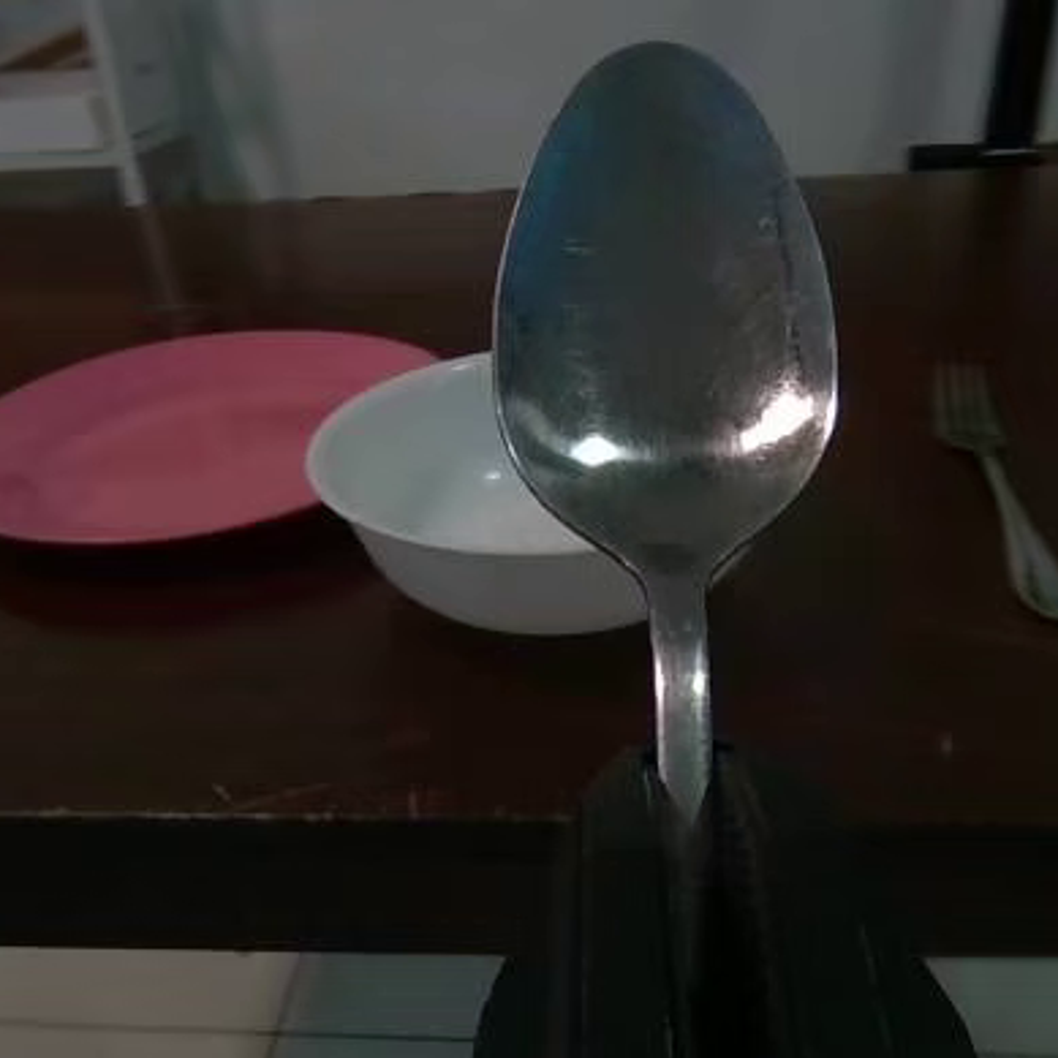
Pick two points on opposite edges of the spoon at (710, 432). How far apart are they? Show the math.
Physical size ≈ 3.8 cm
Edges: (504, 432), (830, 432)
Size in pixels = 830 − 504 = 326 px
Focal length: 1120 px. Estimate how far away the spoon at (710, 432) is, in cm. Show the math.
Distance from the camera = focal length × physical size ÷ size in pixels = 1120 × 3.8 ÷ 326 = 13.1 cm
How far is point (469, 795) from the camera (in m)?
0.28
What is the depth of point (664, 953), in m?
0.08
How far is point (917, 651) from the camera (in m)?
0.32
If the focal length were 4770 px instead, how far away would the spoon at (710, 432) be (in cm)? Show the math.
Distance from the camera = focal length × physical size ÷ size in pixels = 4770 × 3.8 ÷ 326 = 55.6 cm
